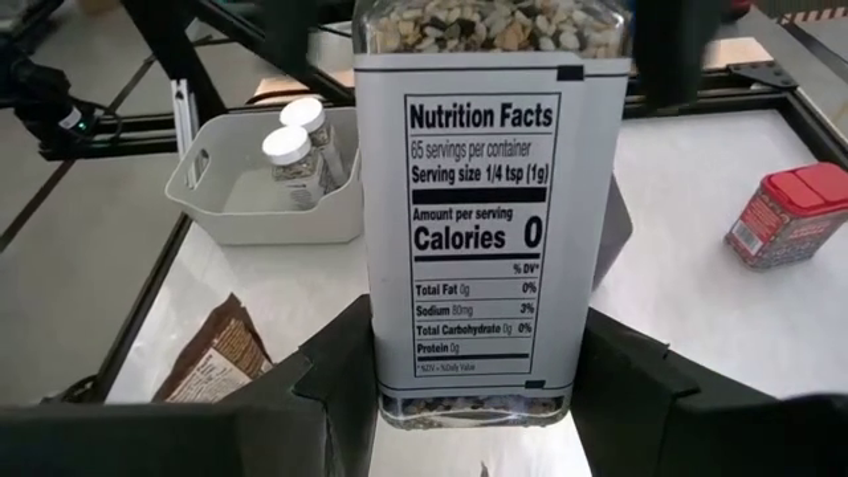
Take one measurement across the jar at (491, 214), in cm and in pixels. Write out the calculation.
Real size ≈ 4.4 cm
Edges: (365, 214), (603, 214)
Size in pixels = 603 - 365 = 238 px
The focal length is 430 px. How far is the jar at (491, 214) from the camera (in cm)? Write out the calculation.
Distance from the camera = focal length × real size / size in pixels = 430 × 4.4 / 238 = 7.9 cm
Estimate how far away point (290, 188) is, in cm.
43.3
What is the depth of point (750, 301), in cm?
38.0
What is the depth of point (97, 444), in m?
0.035
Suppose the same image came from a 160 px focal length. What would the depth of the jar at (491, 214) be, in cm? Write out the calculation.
Distance from the camera = focal length × real size / size in pixels = 160 × 4.4 / 238 = 3.0 cm
